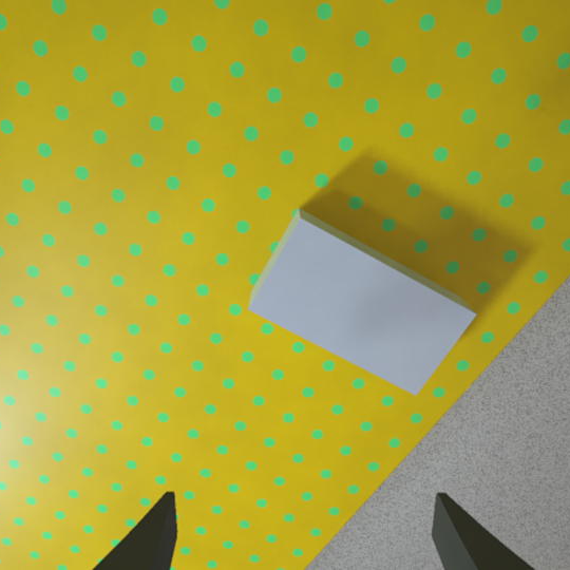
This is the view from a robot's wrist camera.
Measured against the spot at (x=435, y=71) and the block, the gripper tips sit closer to the block.
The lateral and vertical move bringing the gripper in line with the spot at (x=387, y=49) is 3.8 centimeters right and 14.6 centimeters up.
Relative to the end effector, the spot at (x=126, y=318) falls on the left.
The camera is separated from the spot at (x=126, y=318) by 25.0 centimeters.
